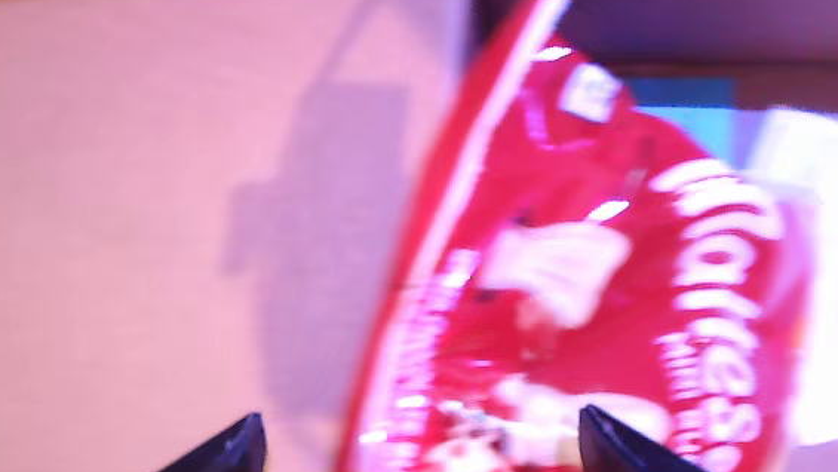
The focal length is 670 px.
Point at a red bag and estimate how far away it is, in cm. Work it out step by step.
Position in the image: (610, 365)
Opposite edges: (395, 272), (794, 388)
Size in the image = sqrt((794 - 395)**2 + (388 - 272)**2) = 416 px
Physical size ~ 9.1 cm
Distance = focal length * physical size / size in the image = 670 * 9.1 / 416 = 14.7 cm
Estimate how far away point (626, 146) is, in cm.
13.8
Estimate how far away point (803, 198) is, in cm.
20.3
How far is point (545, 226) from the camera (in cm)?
13.5
